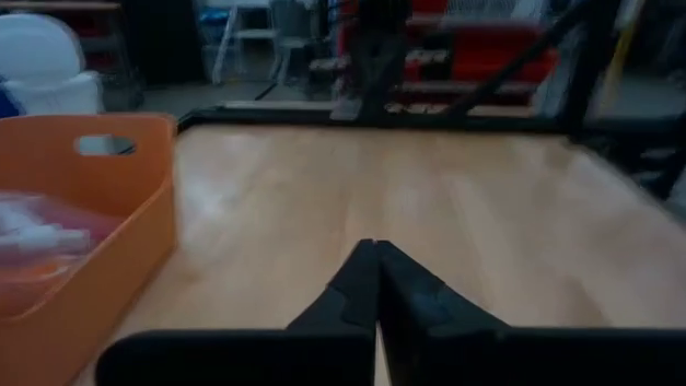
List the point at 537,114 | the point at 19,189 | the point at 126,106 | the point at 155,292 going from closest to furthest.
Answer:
the point at 155,292
the point at 19,189
the point at 537,114
the point at 126,106

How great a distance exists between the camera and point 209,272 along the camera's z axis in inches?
12.98

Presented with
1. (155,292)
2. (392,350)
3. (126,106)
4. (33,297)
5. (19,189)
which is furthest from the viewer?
(126,106)

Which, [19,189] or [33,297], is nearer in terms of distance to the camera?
[33,297]

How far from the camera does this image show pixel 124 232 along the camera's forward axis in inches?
10.34

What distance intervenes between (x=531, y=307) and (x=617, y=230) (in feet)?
0.618

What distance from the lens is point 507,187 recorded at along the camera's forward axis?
482mm

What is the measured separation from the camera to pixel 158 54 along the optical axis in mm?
4060

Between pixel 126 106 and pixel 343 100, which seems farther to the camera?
pixel 126 106

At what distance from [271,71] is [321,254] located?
4.936 metres

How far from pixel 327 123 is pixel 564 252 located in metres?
0.467

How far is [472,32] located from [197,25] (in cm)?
359.6

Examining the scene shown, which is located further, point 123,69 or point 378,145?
point 123,69

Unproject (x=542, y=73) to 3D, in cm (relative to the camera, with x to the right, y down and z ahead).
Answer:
(103.4, -61.9, 182.4)

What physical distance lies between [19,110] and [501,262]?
9.666 ft

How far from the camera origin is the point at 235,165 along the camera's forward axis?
546mm

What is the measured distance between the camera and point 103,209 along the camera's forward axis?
0.380 m

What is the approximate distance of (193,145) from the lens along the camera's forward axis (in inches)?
24.51

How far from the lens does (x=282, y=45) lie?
9.594 ft

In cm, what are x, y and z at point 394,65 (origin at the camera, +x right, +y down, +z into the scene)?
(6.1, -15.2, 41.9)

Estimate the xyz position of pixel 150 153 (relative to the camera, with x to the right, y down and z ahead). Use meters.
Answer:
(-0.192, -0.039, 0.352)

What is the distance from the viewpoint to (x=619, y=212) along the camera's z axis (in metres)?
0.424

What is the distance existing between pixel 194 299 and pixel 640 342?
0.317 metres
